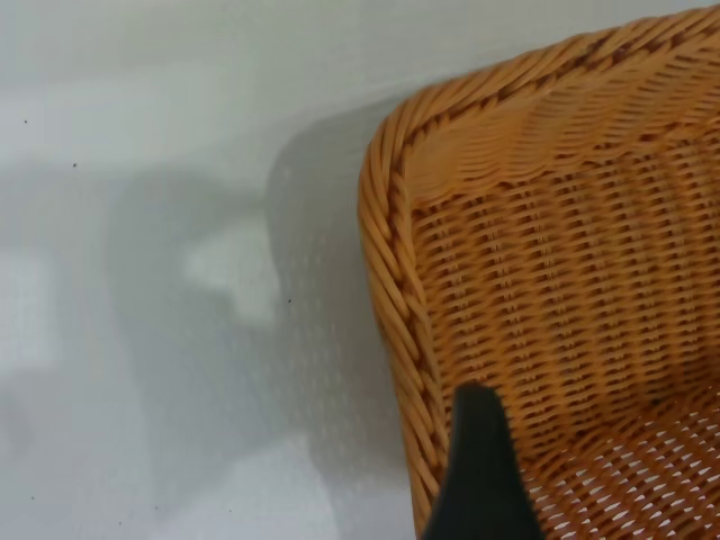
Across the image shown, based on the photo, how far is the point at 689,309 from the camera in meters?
0.293

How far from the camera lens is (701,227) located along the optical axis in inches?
11.58

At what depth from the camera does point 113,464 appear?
232 mm

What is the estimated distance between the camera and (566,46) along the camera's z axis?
0.666 feet

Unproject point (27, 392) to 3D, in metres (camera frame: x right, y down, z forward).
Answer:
(-0.109, 0.037, 0.224)

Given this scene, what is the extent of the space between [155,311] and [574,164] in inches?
6.59

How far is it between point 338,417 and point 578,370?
0.100m

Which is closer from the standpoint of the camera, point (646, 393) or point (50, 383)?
point (50, 383)

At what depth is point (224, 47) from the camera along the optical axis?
24.6cm

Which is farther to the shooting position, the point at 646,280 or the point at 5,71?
the point at 646,280

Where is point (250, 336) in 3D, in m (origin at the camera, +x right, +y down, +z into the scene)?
(-0.042, 0.021, 0.247)

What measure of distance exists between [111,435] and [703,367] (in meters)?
0.237

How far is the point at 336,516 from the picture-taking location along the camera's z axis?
0.841 feet

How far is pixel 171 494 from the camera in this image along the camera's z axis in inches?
9.34

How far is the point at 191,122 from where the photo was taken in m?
0.242

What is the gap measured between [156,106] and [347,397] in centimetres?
12.4

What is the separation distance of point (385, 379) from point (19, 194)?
0.463 ft

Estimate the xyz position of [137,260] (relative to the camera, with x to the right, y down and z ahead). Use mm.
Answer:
(-78, -6, 235)

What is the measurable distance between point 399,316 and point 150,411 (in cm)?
9.9

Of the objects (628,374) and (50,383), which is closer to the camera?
(50,383)

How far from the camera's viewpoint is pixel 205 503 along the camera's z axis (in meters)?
0.241
